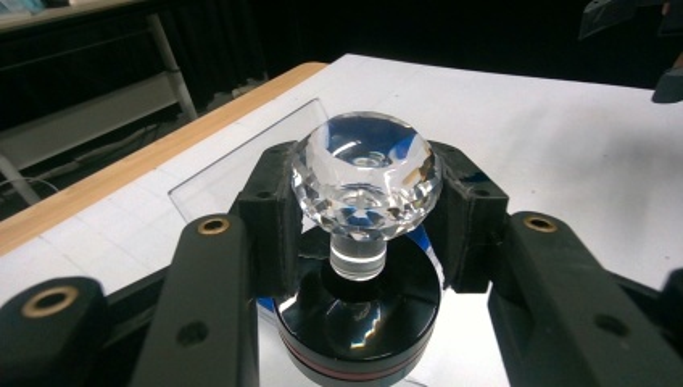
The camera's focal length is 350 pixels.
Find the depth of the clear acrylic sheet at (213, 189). 21.5 cm
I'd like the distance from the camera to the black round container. 10.2 cm
